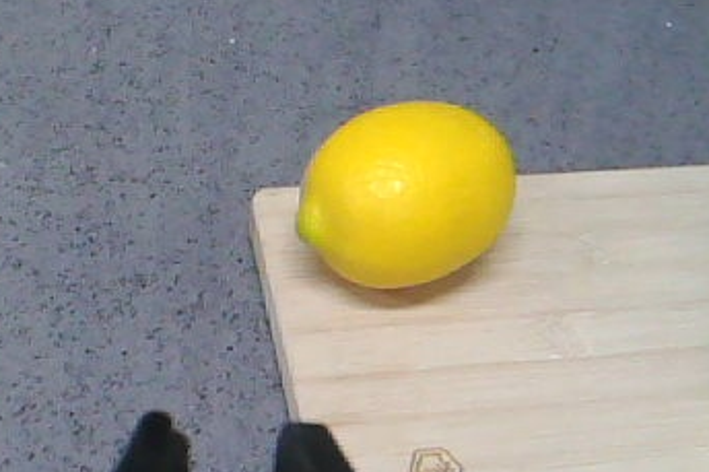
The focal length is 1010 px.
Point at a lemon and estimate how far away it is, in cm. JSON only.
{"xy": [409, 186], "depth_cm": 34.7}
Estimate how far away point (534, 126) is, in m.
0.495
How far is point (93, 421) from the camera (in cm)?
35.6
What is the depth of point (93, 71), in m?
0.507
